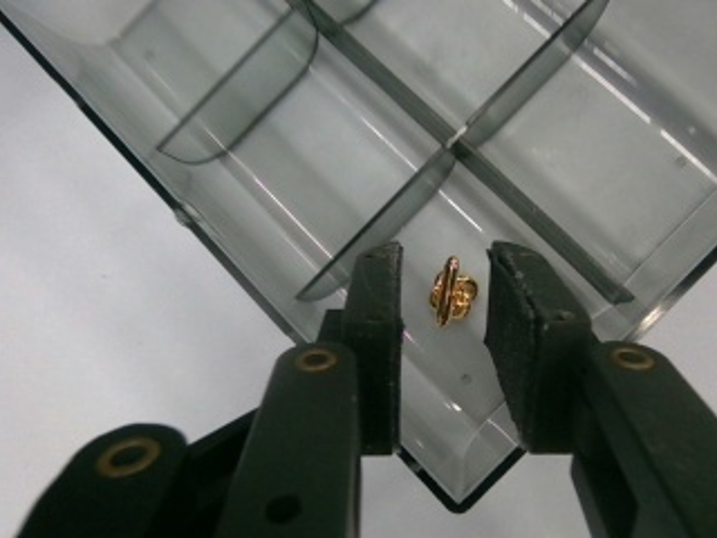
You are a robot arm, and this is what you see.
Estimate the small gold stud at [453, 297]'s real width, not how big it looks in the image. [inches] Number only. 0.5
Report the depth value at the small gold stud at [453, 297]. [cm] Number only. 13.9
